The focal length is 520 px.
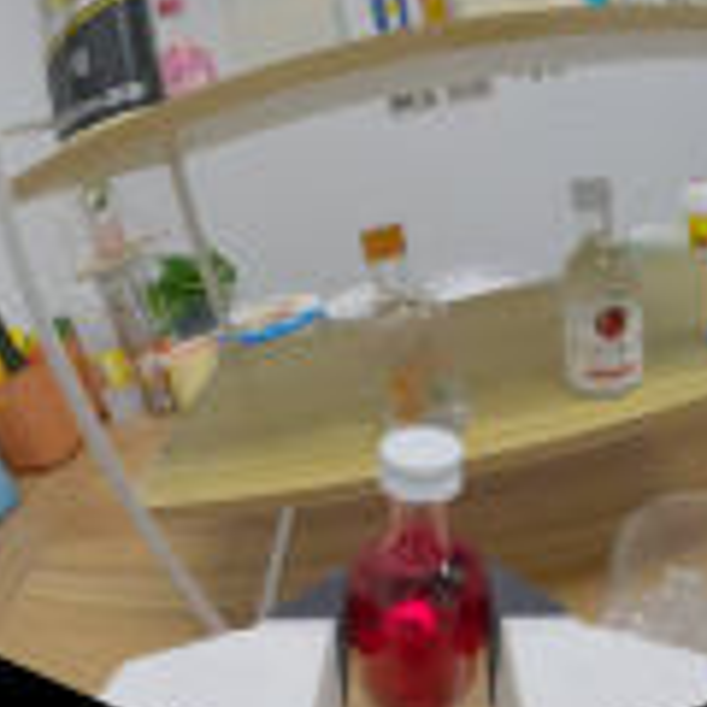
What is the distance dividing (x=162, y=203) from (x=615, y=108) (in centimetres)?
183.6

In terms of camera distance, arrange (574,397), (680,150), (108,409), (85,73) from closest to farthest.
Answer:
(85,73)
(574,397)
(108,409)
(680,150)

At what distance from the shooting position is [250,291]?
6.929ft

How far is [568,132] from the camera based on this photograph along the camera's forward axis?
1.753 meters

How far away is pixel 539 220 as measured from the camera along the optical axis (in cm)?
191.0

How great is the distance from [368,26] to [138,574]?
1.908 metres

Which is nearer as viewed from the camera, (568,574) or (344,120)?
(568,574)

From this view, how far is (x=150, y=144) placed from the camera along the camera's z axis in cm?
18.4

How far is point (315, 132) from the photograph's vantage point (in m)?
1.839

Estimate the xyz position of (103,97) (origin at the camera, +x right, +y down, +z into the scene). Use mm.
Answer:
(-105, -101, 172)

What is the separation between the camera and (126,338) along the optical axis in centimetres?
67.1

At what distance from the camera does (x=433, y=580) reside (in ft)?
0.351

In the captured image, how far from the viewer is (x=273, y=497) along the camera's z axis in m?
0.230

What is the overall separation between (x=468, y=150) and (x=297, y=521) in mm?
1727

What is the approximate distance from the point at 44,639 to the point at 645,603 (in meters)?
0.473

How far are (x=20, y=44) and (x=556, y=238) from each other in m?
2.052

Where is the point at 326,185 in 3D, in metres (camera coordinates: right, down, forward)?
(-0.112, -0.645, 1.917)

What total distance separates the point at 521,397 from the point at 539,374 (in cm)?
2.4

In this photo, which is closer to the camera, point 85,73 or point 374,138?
point 85,73

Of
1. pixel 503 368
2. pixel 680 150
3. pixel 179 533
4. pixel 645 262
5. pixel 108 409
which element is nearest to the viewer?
pixel 503 368

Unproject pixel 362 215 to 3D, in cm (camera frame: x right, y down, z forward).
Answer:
(2.8, -53.7, 195.5)

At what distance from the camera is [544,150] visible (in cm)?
179.4

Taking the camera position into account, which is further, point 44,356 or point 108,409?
point 108,409
